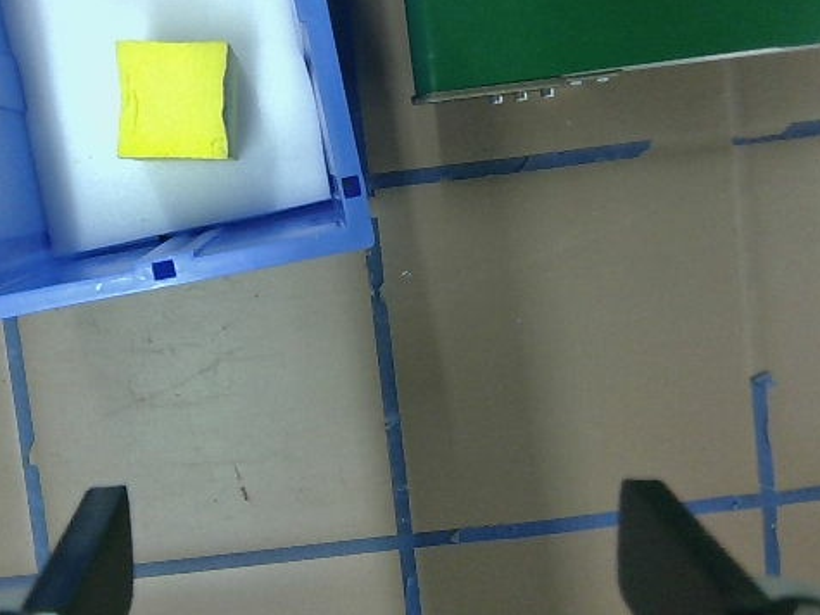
What's the actual width across the yellow block located at (173,80)?
1) 1.0 in
2) 0.2 in
3) 2.2 in
4) 0.5 in
Answer:
3
